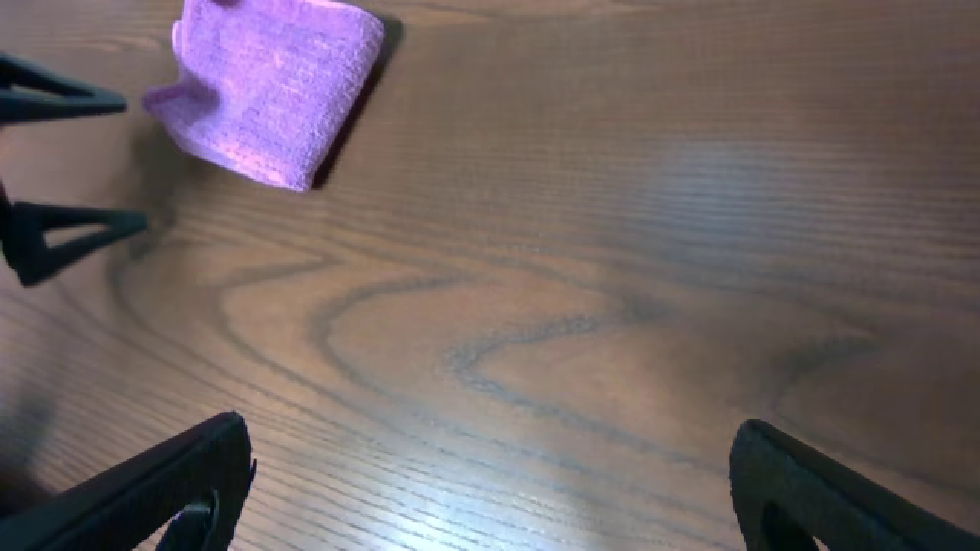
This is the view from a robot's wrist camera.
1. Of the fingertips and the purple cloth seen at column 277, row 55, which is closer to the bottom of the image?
The fingertips
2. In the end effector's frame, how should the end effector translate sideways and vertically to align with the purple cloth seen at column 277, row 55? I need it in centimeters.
Left 14.3 centimeters, then up 6.7 centimeters
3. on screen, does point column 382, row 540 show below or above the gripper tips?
Below
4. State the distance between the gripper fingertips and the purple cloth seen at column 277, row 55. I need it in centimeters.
Roughly 33.3 centimeters
